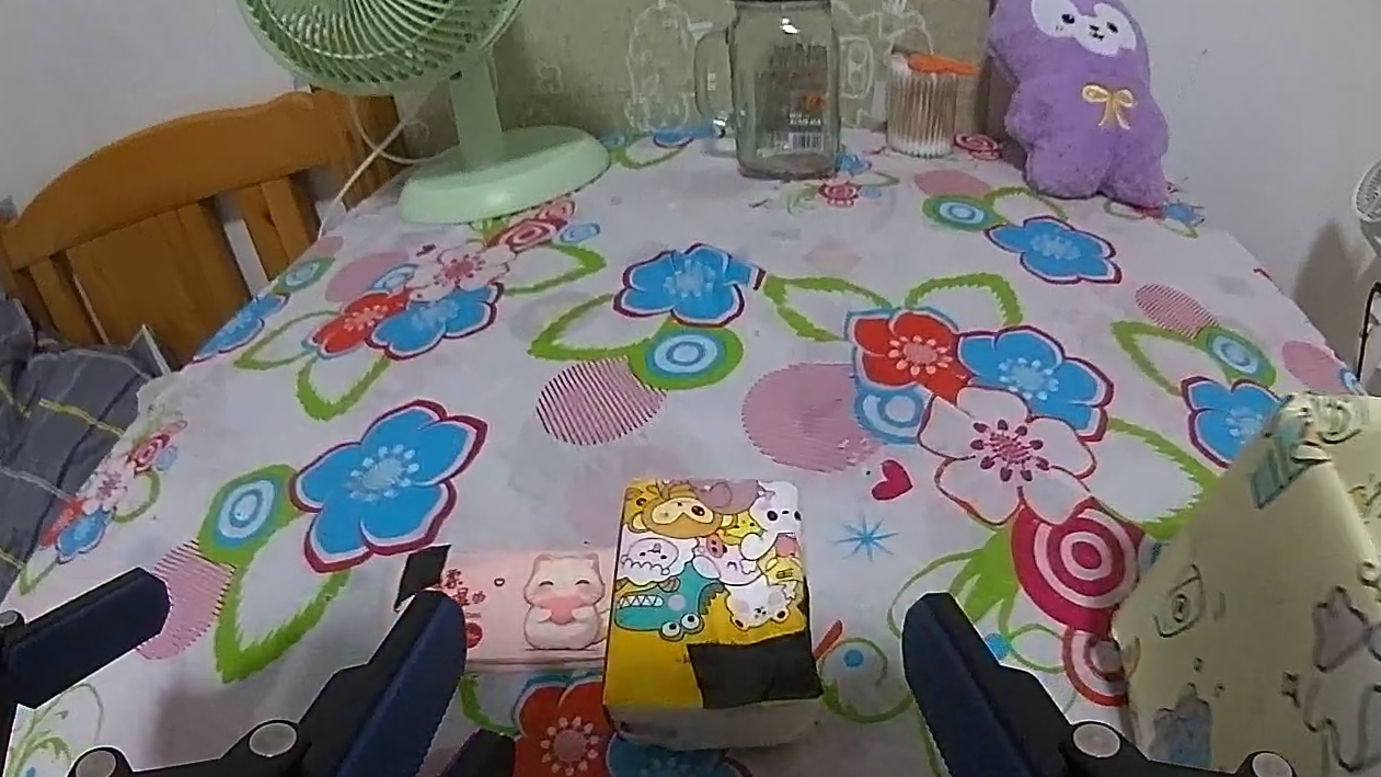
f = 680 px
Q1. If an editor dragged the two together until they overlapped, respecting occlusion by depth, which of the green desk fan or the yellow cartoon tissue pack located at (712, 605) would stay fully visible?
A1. the yellow cartoon tissue pack

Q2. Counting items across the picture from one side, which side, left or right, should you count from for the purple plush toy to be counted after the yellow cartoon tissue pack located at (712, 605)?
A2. left

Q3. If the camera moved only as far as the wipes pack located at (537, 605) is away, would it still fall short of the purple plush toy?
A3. yes

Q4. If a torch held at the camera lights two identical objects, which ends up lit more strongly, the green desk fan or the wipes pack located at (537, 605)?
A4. the wipes pack

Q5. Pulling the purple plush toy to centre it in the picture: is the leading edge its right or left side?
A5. left

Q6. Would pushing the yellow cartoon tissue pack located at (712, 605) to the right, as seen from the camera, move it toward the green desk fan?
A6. no

